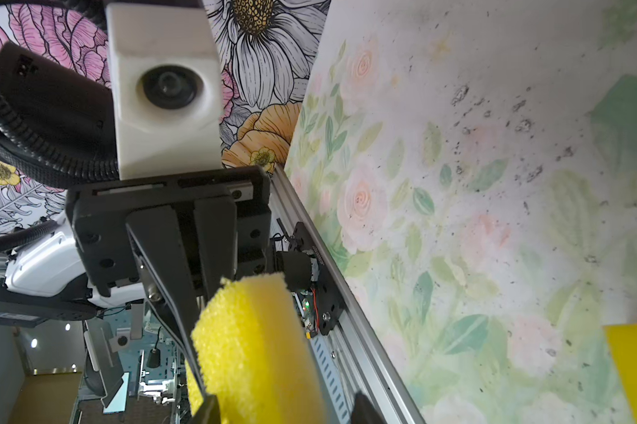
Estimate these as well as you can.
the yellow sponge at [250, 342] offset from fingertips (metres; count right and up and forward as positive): (-0.010, 0.030, -0.005)
